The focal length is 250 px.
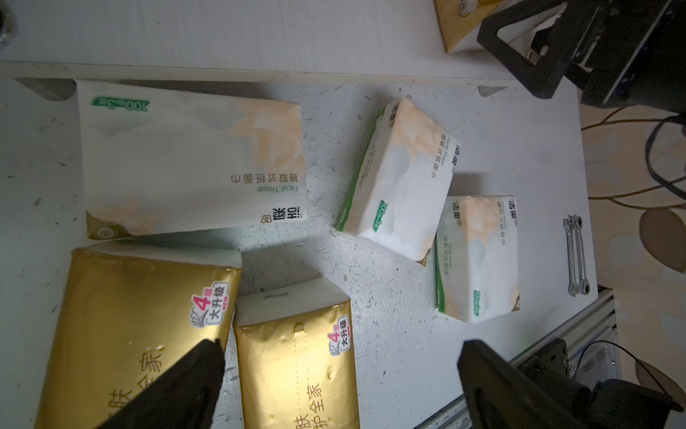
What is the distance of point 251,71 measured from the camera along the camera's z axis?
6.67 inches

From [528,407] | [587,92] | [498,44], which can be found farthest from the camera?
[498,44]

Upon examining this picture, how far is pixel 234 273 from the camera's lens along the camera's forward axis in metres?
0.159

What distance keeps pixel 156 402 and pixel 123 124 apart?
0.149m

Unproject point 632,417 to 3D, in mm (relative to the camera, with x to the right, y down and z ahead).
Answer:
(305, 199, 268)

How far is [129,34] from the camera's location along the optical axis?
0.462 ft

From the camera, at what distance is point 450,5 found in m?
0.218

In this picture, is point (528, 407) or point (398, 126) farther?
point (398, 126)

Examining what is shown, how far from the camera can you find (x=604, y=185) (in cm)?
51.5

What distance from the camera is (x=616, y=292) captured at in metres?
0.528

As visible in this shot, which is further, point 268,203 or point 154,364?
point 268,203

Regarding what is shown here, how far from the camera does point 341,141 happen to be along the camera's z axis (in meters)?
0.268

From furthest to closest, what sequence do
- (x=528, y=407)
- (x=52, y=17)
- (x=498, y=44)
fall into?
(x=498, y=44)
(x=52, y=17)
(x=528, y=407)

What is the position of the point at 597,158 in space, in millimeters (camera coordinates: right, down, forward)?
(524, -107, 516)

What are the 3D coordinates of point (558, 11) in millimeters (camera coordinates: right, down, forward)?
(152, -134, 175)

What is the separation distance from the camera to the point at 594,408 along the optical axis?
29.2 centimetres

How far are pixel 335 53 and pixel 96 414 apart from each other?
0.251 m

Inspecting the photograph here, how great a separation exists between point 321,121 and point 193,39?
0.413 feet

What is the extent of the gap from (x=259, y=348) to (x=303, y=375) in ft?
0.121

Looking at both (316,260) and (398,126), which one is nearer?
(398,126)

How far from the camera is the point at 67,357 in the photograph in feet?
0.413

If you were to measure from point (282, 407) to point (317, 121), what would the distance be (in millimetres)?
228

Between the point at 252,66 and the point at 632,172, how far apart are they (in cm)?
68.7
